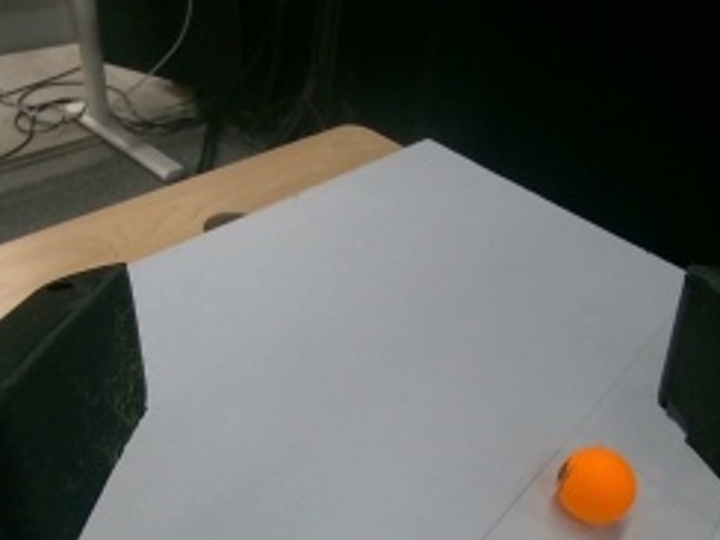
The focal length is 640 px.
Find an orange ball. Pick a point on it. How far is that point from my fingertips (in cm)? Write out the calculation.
Where the fingertips would meet: at (390, 326), depth ~ 10.8 cm
Orange ball: at (597, 485), depth ~ 32.5 cm
Forward = object depth - fingertip depth = 32.5 - 10.8 = 21.7 cm
Right of the fingertips ~ 11.5 cm
Down from the fingertips ~ 7.1 cm
Straight-line distance = sqrt(forward**2 + right**2 + down**2) = sqrt(21.7**2 + 11.5**2 + 7.1**2) = 25.6 cm
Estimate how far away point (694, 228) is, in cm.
114.5
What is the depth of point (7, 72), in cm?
219.9
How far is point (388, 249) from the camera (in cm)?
51.1
